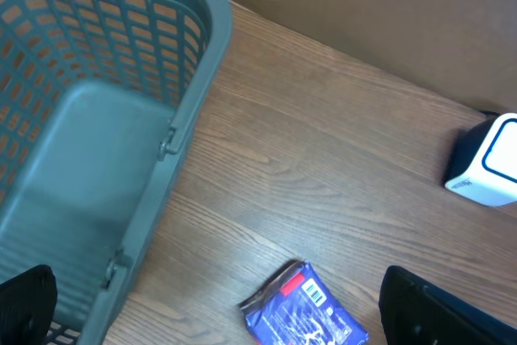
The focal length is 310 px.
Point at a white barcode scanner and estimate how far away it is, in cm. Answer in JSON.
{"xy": [483, 169], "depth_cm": 46.5}
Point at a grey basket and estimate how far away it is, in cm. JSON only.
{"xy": [56, 86], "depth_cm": 50.1}
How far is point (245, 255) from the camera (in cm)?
49.4
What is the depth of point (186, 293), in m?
0.479
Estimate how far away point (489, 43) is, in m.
0.452
